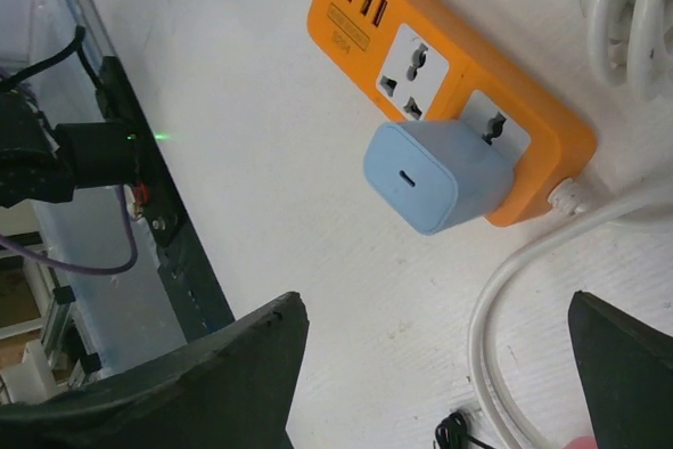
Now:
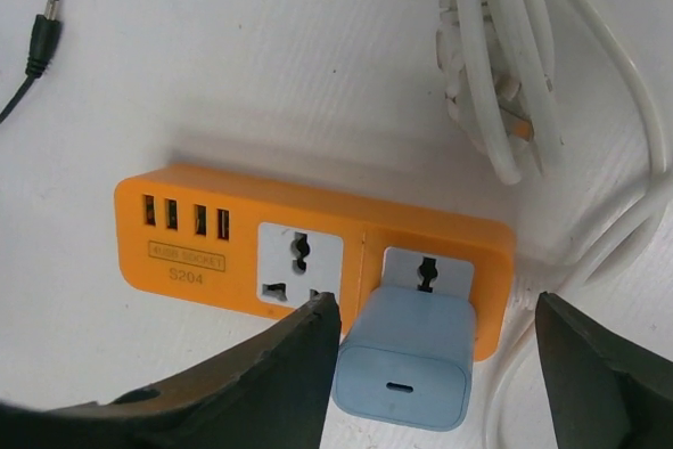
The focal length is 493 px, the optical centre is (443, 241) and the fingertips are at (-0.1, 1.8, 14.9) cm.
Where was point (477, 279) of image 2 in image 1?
[527, 154]
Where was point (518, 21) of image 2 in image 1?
out of view
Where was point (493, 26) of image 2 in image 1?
out of view
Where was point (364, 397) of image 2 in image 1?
[381, 170]
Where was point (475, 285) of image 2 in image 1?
[523, 158]
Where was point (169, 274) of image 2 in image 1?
[332, 35]
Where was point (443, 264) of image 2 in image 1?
[509, 127]
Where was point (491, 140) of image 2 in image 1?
[591, 25]
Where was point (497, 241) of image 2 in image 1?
[562, 131]
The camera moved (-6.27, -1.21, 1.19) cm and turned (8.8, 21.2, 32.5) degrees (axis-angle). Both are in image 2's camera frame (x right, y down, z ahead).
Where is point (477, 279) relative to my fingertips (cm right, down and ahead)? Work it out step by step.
Same point in image 1: (527, 154)
Lens distortion: small
Without the rotation = (527, 154) rotated by (-8.8, -21.2, -32.5) degrees = (313, 246)
Parallax in x = 313 - 477 = -164 px
Pixels from centre = 313 - 443 = -130 px
Depth = (focal length · move right - pixels from centre · move ahead) / parallax = (493 · (-6.27) - (-130) · 1.19) / (-164) = (-3091.11 - (-154.7)) / (-164) = -2936.41 / (-164) = 17.9 cm
Right of the camera = (x - centre x) · depth / focal length = (477 - 443) · 17.9 / 493 = 1.2 cm
Down from the camera = (y - centre y) · depth / focal length = (279 - 241) · 17.9 / 493 = 1.4 cm
From the fingertips = (right, down, depth) - fingertips = (1.2, 1.4, 17.9) - (-0.1, 1.8, 14.9) = (1.3, -0.4, 3.0) cm
Between the fingers? no
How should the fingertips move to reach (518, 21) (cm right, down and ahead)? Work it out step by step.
Same point in image 1: out of view, so can't triangulate
Depth by eye ≈ 14.1 cm
Right of the camera = (x - centre x) · depth / focal length = (518 - 443) · 14.1 / 493 = 2.1 cm
Down from the camera = (y - centre y) · depth / focal length = (21 - 241) · 14.1 / 493 = -6.3 cm
From the fingertips = (right, down, depth) - fingertips = (2.1, -6.3, 14.1) - (-0.1, 1.8, 14.9) = (2.2, -8.1, -0.8) cm
Between the fingers? no
